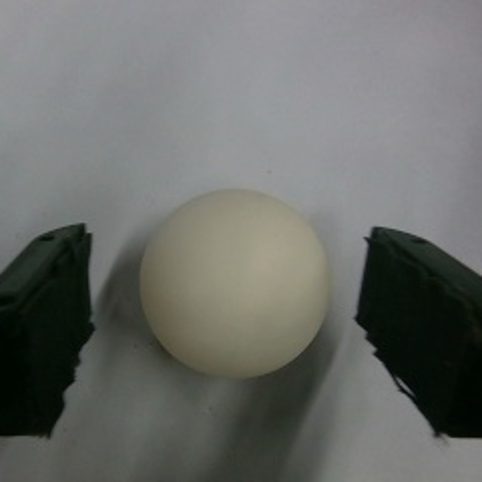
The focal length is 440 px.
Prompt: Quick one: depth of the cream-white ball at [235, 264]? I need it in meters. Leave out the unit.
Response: 0.078

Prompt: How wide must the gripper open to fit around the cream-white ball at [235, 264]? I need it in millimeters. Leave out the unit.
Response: 37

